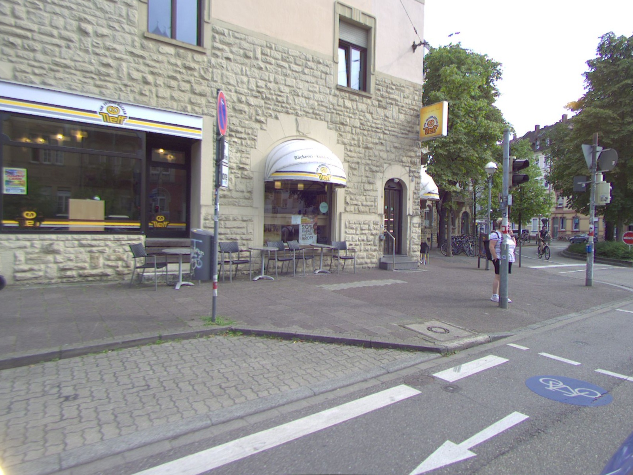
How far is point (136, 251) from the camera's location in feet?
25.6

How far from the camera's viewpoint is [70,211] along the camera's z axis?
314 inches

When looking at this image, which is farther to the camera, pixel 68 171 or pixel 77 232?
pixel 68 171

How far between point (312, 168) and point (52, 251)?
5575 mm

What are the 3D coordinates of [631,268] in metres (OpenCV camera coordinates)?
(12.98, 1.22, 15.67)

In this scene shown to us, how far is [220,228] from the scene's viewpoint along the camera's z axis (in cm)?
940

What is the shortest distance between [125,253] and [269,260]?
3290 mm

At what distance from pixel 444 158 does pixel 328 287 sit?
44.4ft

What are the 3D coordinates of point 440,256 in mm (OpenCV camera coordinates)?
(6109, 886, 18992)

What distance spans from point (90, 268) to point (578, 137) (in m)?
27.3

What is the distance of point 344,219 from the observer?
447 inches

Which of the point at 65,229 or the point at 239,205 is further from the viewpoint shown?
the point at 239,205

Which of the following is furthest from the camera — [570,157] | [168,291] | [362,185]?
[570,157]

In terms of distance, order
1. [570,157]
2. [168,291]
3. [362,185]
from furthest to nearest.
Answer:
[570,157] > [362,185] > [168,291]

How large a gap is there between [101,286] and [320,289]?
13.7 ft

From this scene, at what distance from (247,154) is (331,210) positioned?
2.94m

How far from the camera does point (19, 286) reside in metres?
7.29

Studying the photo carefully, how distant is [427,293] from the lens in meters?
8.18

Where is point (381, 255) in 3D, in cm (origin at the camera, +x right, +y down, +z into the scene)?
(202, 54, 1209)

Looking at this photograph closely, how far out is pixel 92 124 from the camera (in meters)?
7.98

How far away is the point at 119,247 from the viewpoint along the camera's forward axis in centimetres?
831

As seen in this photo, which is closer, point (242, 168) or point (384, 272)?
point (242, 168)

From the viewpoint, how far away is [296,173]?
9456mm
